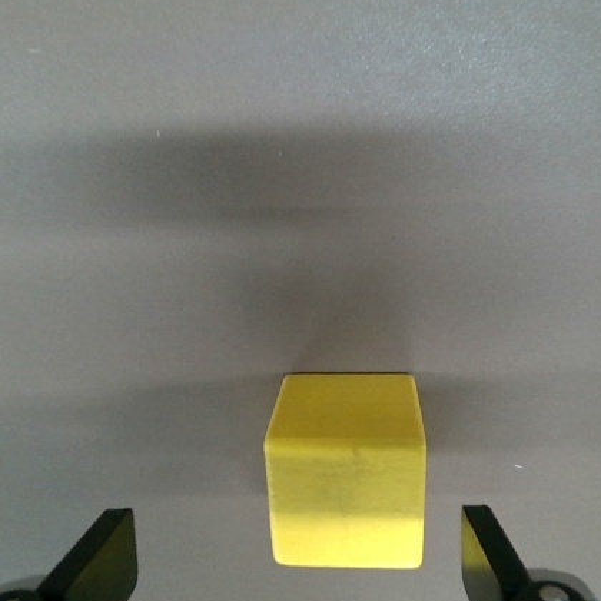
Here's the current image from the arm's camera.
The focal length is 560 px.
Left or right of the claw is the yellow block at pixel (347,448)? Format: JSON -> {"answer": "right"}
